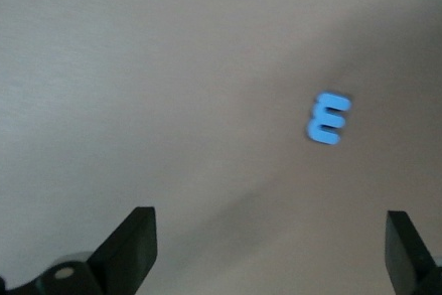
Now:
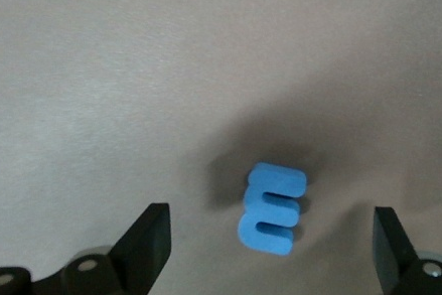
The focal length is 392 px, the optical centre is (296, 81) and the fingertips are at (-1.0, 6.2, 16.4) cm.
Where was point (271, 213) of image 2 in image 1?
[328, 119]
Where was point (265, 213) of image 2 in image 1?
[324, 119]
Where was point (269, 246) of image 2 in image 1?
[325, 138]
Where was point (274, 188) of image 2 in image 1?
[332, 105]
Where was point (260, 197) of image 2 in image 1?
[322, 110]
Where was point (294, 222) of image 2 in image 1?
[342, 124]
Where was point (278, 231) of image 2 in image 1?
[331, 130]
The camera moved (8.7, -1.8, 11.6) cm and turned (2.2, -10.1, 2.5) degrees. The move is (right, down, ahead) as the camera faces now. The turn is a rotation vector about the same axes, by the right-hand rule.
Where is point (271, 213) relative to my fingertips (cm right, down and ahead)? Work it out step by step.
In image 1: (328, 119)
Lens distortion: small
With the camera's turn undone = (328, 119) rotated by (-2.2, 10.1, -2.5) degrees = (402, 133)
Parallax in x = 402 - 271 = 131 px
Pixels from centre = 402 - 296 = 106 px
Depth = (focal length × move right - pixels from centre × move ahead) / parallax = (392 × 8.7 - 106 × 11.6) / 131 = (3410.4 - 1229.6) / 131 = 2180.8 / 131 = 16.6 cm
Right of the camera = (x - centre x) × depth / focal length = (271 - 296) × 16.6 / 392 = -1.1 cm
Down from the camera = (y - centre y) × depth / focal length = (213 - 81) × 16.6 / 392 = 5.6 cm
From the fingertips = (right, down, depth) - fingertips = (-1.1, 5.6, 16.6) - (-1.0, 6.2, 16.4) = (-0.1, -0.6, 0.2) cm
Between the fingers? yes
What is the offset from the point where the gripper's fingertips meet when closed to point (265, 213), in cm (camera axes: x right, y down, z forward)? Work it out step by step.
In image 1: (324, 119)
Lens distortion: small
With the camera's turn undone = (324, 119) rotated by (-2.2, 10.1, -2.5) degrees = (397, 133)
Parallax in x = 397 - 265 = 132 px
Pixels from centre = 397 - 296 = 101 px
Depth = (focal length × move right - pixels from centre × move ahead) / parallax = (392 × 8.7 - 101 × 11.6) / 132 = (3410.4 - 1171.6) / 132 = 2238.8 / 132 = 17.0 cm
Right of the camera = (x - centre x) × depth / focal length = (265 - 296) × 17.0 / 392 = -1.3 cm
Down from the camera = (y - centre y) × depth / focal length = (213 - 81) × 17.0 / 392 = 5.7 cm
From the fingertips = (right, down, depth) - fingertips = (-1.3, 5.7, 17.0) - (-1.0, 6.2, 16.4) = (-0.3, -0.5, 0.6) cm
Between the fingers? maybe
